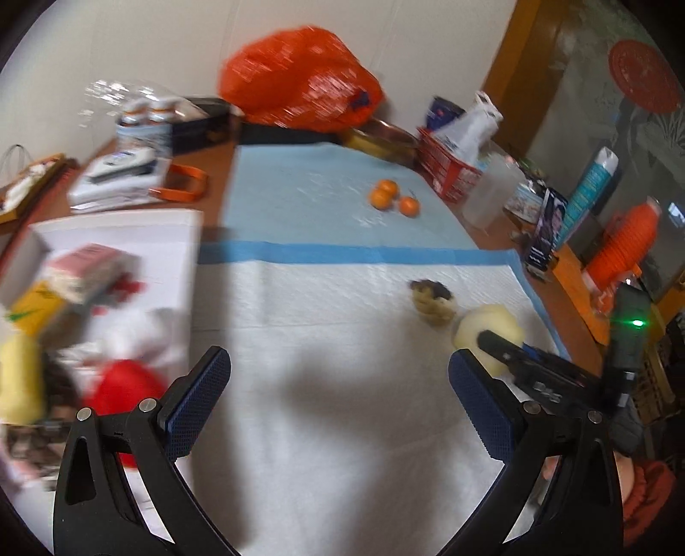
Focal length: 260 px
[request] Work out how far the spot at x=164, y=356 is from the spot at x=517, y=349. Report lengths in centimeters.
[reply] 28.6 cm
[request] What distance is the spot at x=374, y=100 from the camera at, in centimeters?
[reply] 41.0 cm
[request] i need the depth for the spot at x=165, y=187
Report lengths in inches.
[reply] 10.7 in
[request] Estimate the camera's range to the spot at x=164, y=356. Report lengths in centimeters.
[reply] 16.8 cm
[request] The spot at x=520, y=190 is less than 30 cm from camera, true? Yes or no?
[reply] No
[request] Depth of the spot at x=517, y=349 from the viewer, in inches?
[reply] 7.0 in
